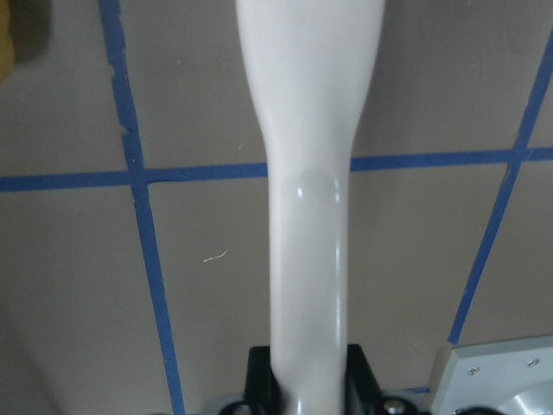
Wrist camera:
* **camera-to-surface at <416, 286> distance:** 35 centimeters.
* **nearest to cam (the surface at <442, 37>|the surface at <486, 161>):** The surface at <442, 37>.
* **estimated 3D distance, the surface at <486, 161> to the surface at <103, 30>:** 24 centimeters.
